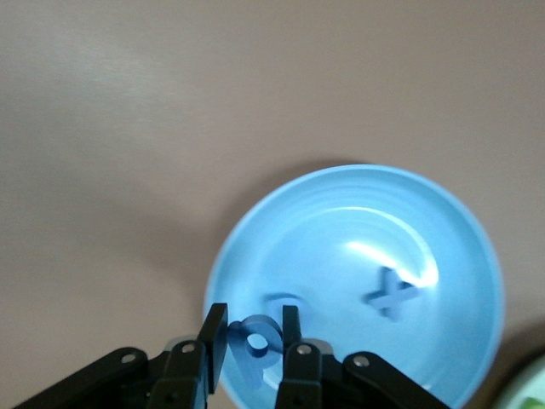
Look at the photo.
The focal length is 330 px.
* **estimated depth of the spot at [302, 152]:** 9 inches
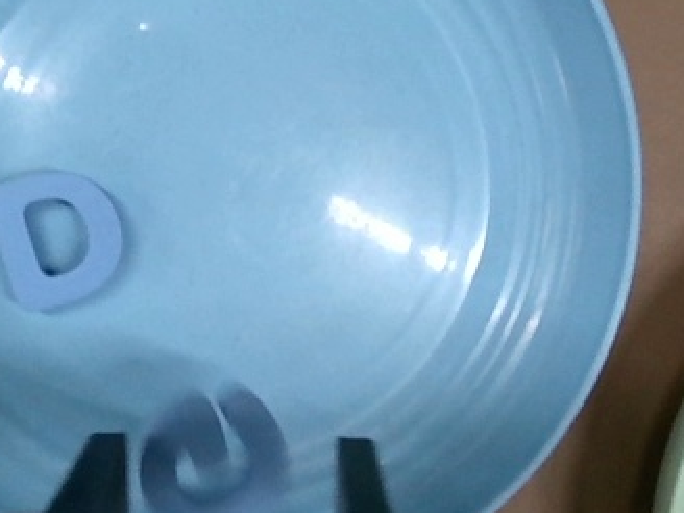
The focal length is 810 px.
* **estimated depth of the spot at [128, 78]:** 8 inches
